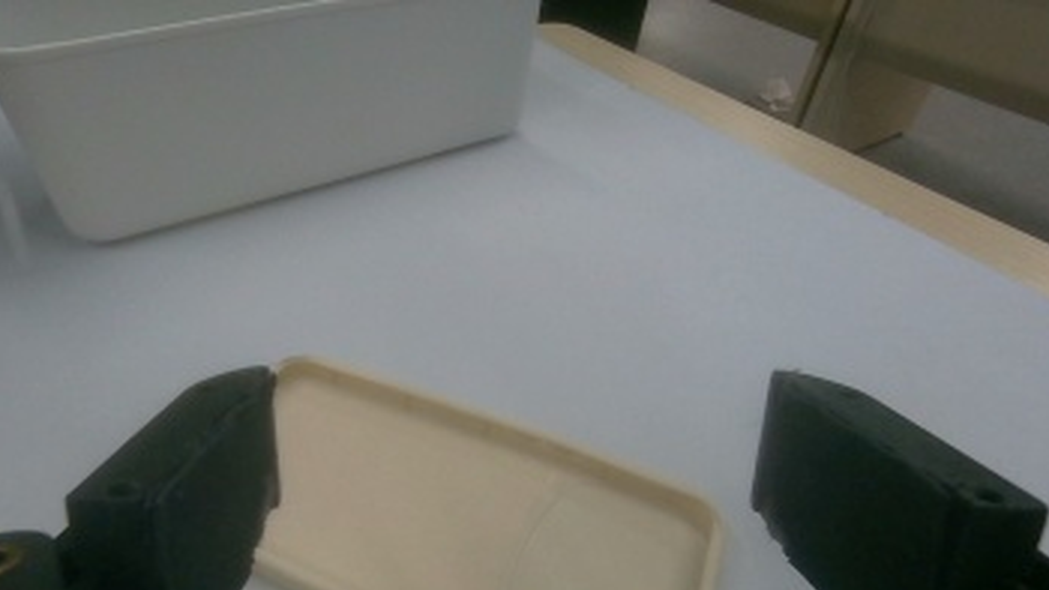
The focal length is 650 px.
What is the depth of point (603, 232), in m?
0.335
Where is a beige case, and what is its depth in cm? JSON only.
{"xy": [493, 546], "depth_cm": 20.6}
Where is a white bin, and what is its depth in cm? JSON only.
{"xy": [190, 106], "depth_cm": 28.9}
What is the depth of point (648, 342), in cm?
27.8
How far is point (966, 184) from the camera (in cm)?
176.7
